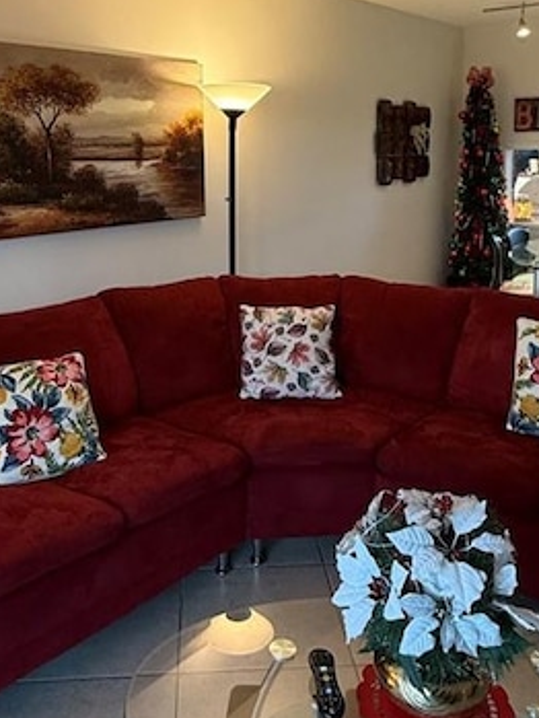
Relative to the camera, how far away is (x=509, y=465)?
8.20ft

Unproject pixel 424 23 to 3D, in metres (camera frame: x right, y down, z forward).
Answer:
(1.17, -2.54, 5.09)

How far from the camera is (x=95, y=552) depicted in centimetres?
221

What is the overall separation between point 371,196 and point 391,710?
12.6ft

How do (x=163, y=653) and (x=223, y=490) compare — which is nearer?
(x=163, y=653)

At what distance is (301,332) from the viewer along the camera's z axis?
310 centimetres

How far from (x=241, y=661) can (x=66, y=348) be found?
1.37 meters

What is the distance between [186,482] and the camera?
8.05 feet

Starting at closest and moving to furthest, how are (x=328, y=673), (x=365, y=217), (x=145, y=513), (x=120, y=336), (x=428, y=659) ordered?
(x=428, y=659) < (x=328, y=673) < (x=145, y=513) < (x=120, y=336) < (x=365, y=217)

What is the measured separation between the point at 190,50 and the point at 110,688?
2.75 m

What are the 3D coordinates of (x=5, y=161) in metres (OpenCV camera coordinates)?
(-1.06, -0.80, 2.74)

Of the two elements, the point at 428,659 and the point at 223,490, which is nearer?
the point at 428,659

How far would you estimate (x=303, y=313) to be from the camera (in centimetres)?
313

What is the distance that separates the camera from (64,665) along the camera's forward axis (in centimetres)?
238

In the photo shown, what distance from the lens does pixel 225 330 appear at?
3229 millimetres

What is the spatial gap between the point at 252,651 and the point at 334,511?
3.17 feet

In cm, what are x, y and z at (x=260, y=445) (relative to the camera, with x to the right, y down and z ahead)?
(-4, 28, 269)

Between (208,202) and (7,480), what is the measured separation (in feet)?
6.23

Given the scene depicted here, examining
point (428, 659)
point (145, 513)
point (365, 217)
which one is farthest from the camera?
point (365, 217)

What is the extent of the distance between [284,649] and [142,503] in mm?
677

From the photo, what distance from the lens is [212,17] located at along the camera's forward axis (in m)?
3.49

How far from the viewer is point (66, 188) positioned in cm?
299

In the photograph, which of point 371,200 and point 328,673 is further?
point 371,200
